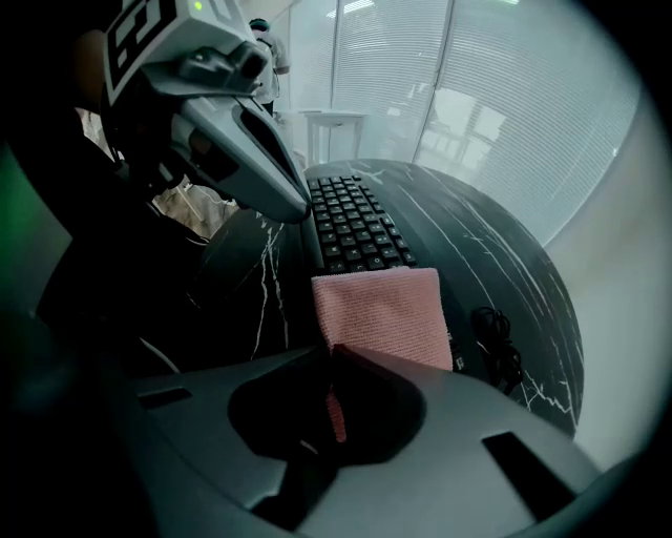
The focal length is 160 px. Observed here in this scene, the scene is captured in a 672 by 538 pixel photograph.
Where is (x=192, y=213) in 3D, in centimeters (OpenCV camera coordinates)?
(-151.9, -56.6, 130.3)

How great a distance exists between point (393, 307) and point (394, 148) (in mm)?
1452

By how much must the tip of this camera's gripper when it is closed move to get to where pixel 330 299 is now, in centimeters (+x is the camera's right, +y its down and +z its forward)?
(0.3, -2.6, 2.2)

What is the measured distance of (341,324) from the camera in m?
0.123

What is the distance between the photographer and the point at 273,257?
17.4 cm

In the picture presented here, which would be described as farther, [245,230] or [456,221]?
[456,221]

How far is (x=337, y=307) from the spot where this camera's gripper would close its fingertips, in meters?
0.030

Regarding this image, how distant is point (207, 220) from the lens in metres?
1.297

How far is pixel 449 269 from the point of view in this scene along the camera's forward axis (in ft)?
0.597

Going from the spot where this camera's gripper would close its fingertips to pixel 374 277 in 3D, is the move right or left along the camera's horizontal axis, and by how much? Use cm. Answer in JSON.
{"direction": "right", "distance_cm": 4.1}

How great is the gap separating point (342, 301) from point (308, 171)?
0.997ft

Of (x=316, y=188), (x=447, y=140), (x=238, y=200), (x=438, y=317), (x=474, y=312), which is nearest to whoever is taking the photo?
(x=238, y=200)

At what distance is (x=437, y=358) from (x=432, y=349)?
0.034 ft

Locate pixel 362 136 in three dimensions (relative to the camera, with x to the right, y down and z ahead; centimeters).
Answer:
(25.3, -122.4, 122.7)

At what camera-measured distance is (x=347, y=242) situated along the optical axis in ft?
0.552

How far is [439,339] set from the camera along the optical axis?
11.6cm

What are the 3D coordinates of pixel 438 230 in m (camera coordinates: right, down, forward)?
(0.164, -0.058, 0.225)

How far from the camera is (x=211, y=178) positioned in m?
0.071

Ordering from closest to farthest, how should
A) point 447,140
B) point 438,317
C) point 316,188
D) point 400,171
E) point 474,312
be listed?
point 438,317 → point 474,312 → point 316,188 → point 400,171 → point 447,140

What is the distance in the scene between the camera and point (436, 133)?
2.534ft

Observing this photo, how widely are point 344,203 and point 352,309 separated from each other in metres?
0.147

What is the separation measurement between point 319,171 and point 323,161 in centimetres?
196.0

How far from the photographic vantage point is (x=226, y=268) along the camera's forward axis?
0.164 meters

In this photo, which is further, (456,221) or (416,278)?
(456,221)

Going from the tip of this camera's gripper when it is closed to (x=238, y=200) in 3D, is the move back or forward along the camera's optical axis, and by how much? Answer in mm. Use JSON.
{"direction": "back", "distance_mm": 20}

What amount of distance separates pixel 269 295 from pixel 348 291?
7.8 cm

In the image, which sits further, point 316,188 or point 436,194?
point 436,194
